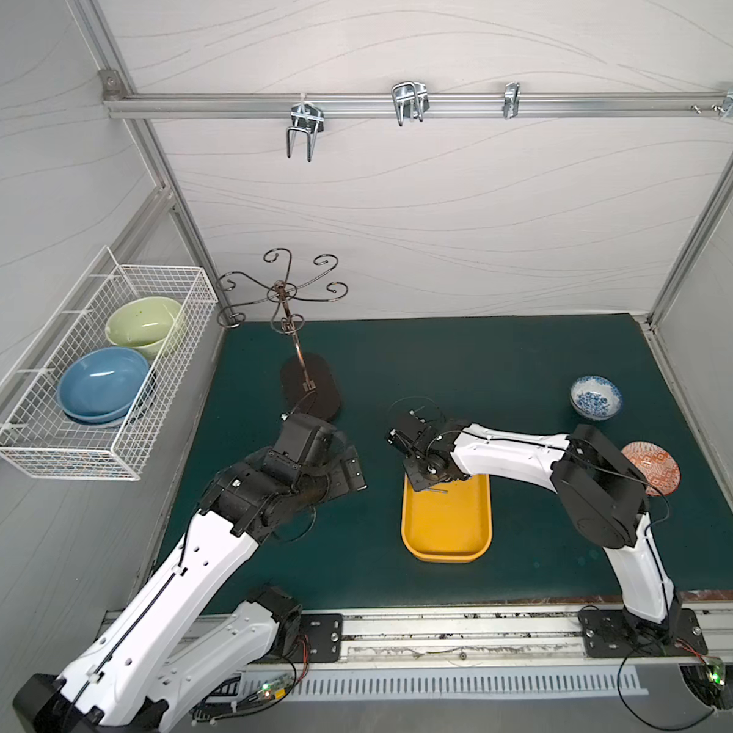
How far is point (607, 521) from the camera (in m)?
0.514
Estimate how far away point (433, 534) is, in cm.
85.9
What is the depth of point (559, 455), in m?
0.550
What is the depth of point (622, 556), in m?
0.554
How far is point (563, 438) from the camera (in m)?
0.570
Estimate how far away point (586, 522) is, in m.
0.532
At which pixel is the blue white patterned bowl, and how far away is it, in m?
(597, 398), 1.059 m
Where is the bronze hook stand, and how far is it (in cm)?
(311, 387), 107.2 cm
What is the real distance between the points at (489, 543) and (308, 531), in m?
0.337
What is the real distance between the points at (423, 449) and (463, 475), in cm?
9.3
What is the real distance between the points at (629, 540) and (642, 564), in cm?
7.8
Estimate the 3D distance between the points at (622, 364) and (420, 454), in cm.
67.5
